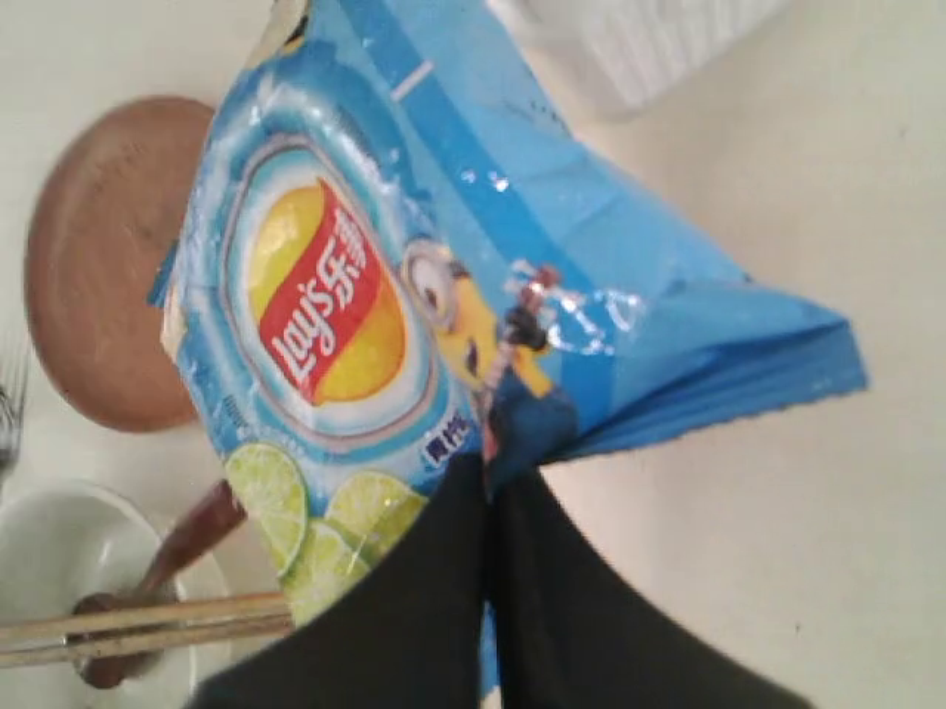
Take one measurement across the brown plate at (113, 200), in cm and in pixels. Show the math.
Physical size ≈ 15.6 cm
Opposite edges: (105, 424), (123, 106)
Apparent size = √((123 - 105)² + (424 - 106)²) = 319 px
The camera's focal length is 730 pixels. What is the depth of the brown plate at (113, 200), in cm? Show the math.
Depth = focal length × physical size / apparent size = 730 × 15.6 / 319 = 35.7 cm
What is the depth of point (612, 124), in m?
0.28
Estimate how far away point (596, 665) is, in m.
0.06
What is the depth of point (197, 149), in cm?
34.4
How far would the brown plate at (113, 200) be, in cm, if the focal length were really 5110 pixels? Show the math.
Depth = focal length × physical size / apparent size = 5110 × 15.6 / 319 = 249.9 cm
